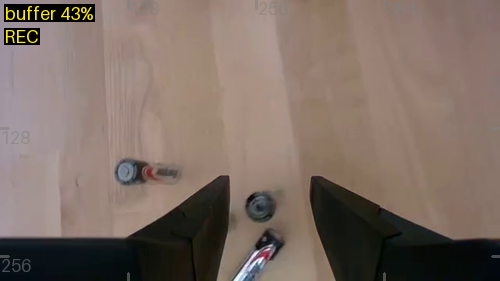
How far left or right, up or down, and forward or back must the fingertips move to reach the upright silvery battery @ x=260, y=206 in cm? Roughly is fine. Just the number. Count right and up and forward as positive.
(-1, -1, +0)
